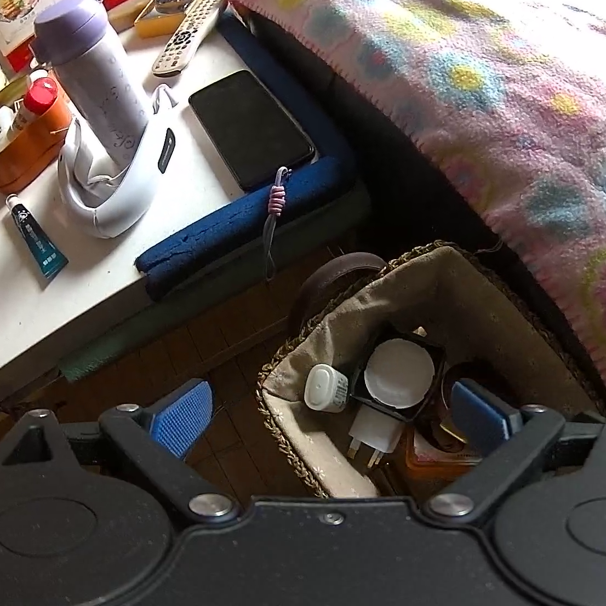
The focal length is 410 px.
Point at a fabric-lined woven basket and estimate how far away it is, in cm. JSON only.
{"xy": [445, 283], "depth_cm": 30.5}
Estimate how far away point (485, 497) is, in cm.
6.1
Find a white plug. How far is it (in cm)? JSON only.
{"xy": [376, 432], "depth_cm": 30.3}
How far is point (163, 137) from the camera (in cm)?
33.3
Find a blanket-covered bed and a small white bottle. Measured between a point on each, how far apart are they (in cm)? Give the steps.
Blanket-covered bed: pixel (576, 113), depth: about 24.6 cm
Small white bottle: pixel (327, 388), depth: about 26.5 cm
Offset across the image: about 27.0 cm
Depth offset = 26.5 - 24.6 = 1.9 cm
Distance = sqrt(offset across the image^2 + depth offset^2) = sqrt(27.0^2 + 1.9^2) = 27.1 cm
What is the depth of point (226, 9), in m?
0.452
